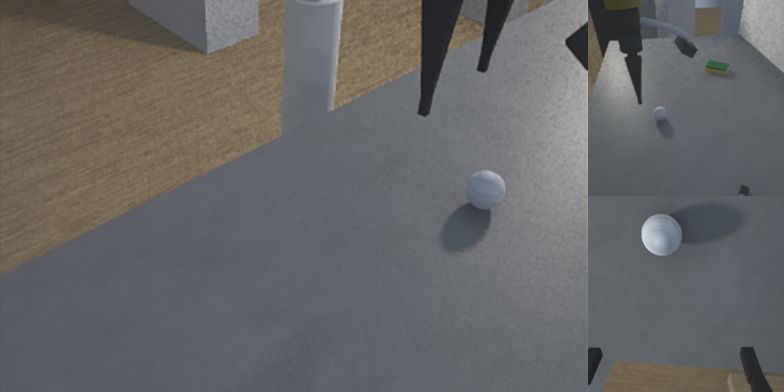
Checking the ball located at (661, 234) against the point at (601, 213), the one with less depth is the ball located at (661, 234).
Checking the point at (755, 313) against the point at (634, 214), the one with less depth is the point at (634, 214).
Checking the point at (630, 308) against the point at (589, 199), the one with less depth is the point at (589, 199).
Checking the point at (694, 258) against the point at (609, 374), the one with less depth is the point at (694, 258).
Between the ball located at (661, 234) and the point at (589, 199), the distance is 88 mm.
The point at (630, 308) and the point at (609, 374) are 1500 mm apart.
